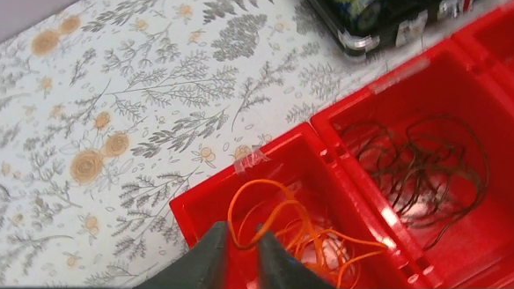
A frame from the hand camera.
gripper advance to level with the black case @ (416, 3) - 9.5 inches.
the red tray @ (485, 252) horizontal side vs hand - Right.
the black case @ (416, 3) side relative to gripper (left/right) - Right.
